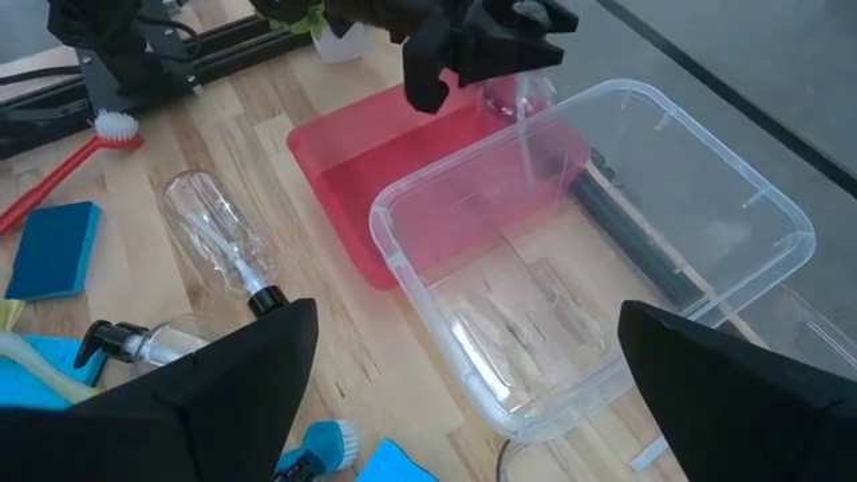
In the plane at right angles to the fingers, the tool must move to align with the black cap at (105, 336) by 288 millimeters left and 150 millimeters down.
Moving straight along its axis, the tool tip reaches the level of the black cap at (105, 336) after 220 millimeters.
